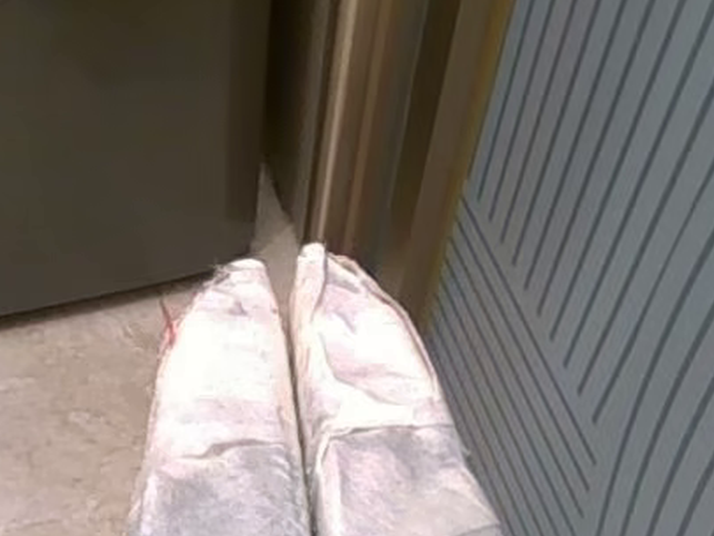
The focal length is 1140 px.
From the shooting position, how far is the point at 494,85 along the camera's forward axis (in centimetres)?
40.3

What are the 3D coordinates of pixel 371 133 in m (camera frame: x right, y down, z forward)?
(0.002, -0.036, 0.317)

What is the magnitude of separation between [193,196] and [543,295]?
0.520 m

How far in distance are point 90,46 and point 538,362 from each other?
446 millimetres

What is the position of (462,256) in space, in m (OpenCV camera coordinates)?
(0.038, -0.004, 0.447)

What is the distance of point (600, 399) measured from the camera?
1.180ft

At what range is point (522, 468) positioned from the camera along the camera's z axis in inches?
16.62

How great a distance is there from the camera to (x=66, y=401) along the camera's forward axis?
861 mm

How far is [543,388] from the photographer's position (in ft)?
1.289

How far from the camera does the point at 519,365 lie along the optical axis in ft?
1.339

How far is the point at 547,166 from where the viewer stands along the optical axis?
1.225 ft

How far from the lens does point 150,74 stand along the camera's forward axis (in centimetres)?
76.8

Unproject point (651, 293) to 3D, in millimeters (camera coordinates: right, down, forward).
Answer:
(79, 8, 328)

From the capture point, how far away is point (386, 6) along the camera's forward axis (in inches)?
11.35
